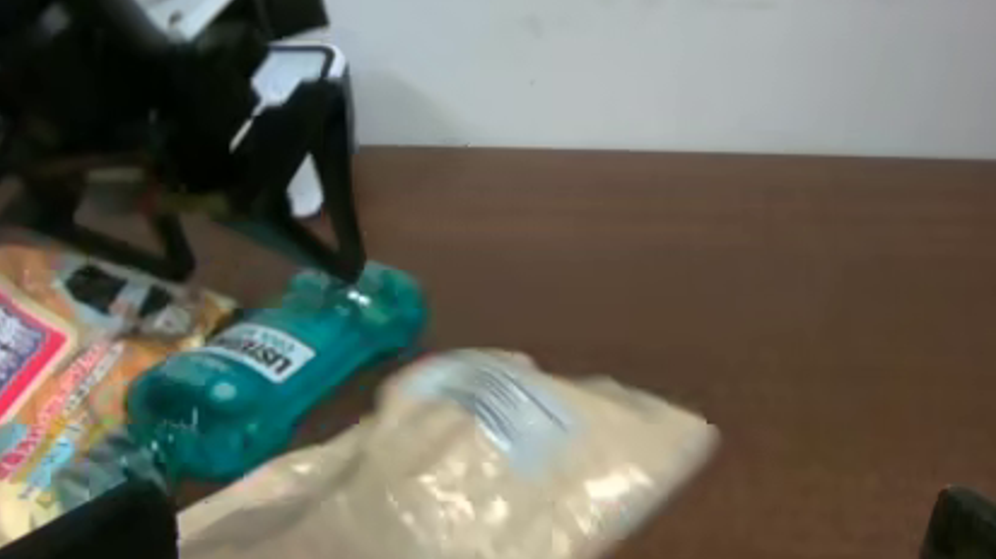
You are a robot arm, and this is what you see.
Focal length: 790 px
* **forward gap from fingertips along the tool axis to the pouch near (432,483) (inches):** 5.6
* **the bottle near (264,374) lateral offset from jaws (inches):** 4.8 to the left
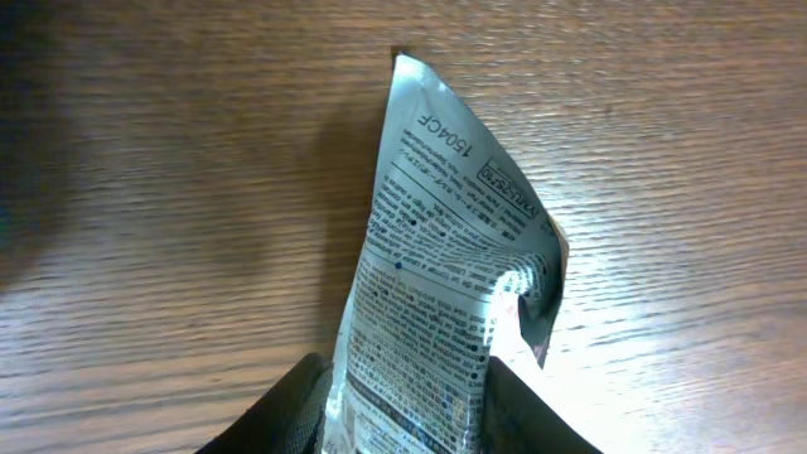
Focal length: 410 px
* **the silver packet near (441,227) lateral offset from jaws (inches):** 0.4 to the right
